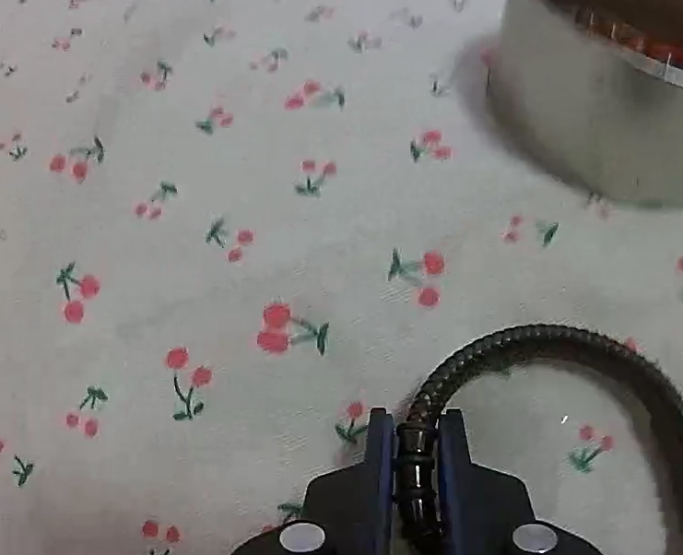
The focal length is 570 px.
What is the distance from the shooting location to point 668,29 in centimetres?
18.2

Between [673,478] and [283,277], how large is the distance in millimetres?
110

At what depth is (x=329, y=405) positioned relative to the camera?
0.430 ft

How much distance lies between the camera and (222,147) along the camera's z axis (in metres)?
0.169

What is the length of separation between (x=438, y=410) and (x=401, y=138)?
0.086m

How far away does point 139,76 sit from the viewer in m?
0.186

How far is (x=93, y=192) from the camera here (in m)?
0.162

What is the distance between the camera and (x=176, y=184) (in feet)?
0.533

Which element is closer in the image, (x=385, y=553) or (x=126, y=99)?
(x=385, y=553)

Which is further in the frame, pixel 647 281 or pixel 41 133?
pixel 41 133

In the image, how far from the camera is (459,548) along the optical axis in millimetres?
77

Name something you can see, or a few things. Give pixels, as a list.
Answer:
- black braided bracelet (559, 341)

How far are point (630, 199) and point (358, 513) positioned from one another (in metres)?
0.125

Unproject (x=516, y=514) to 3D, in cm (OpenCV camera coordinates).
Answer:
(2.7, 3.8, 8.3)

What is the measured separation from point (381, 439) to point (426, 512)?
0.058 ft

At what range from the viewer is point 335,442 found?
12.7 centimetres

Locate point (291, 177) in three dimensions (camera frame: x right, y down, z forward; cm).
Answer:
(-1.5, -2.9, 16.2)

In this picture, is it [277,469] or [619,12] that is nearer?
[277,469]
